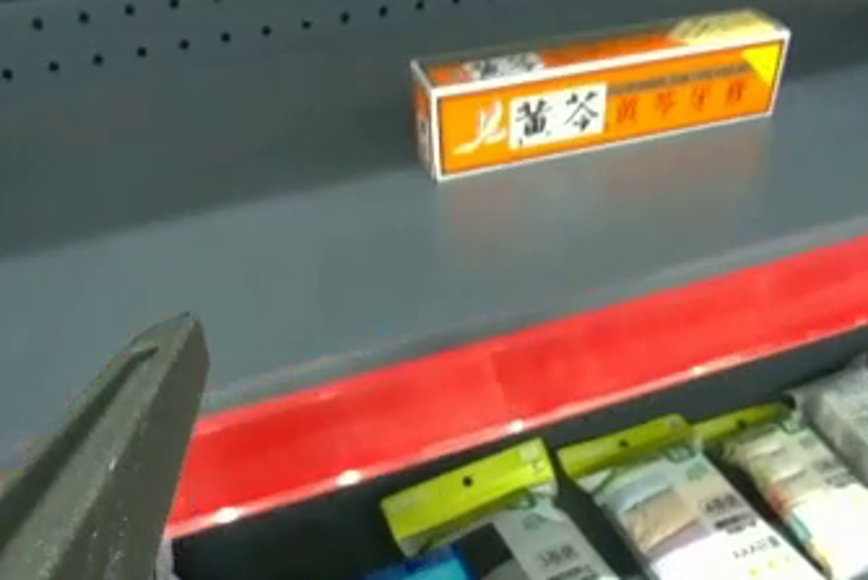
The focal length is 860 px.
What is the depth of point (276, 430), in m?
0.312
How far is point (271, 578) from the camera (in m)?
0.753
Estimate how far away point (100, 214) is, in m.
0.400
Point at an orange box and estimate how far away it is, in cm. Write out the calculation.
Position in the image: (523, 102)
Endpoints: (595, 34), (612, 142)
Span in the image = √((612 - 595)² + (142 - 34)²) = 109 px
True span ≈ 5.2 cm
Depth = focal length · true span / span in the image = 860 · 5.2 / 109 = 41.0 cm
